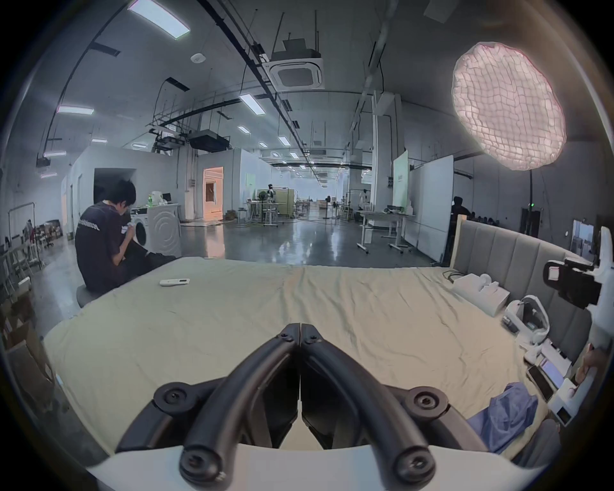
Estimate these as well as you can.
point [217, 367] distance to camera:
13.5 inches
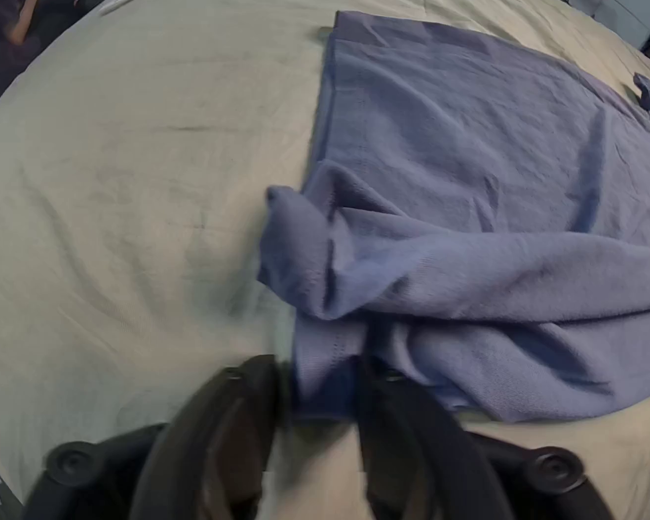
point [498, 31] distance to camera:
7.9 inches
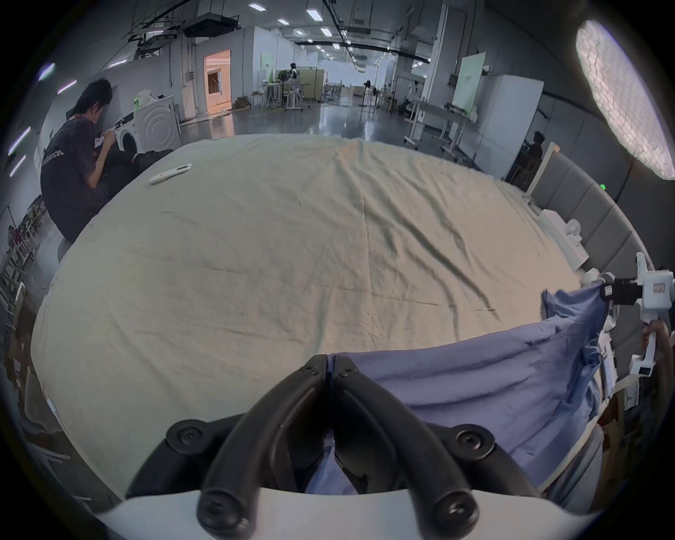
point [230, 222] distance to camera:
12.5 inches
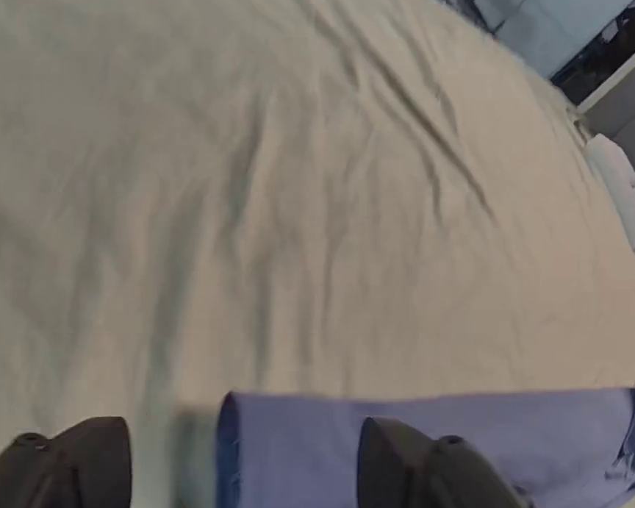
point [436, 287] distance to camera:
12.8 inches
